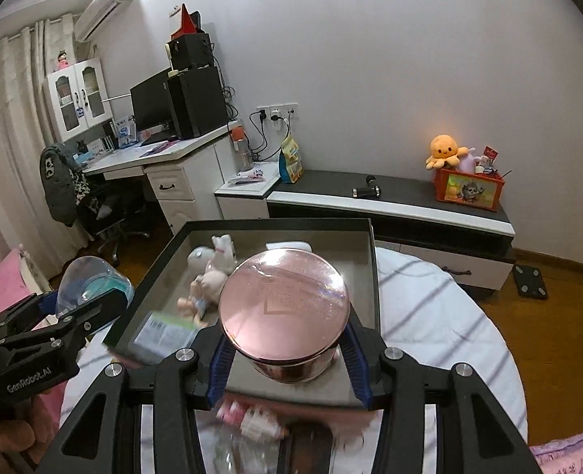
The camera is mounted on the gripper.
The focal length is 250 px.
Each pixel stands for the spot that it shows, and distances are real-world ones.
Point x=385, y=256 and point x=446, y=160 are 83.9 cm apart.
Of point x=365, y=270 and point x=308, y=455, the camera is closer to point x=308, y=455.
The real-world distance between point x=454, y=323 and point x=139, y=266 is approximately 181.6 cm.
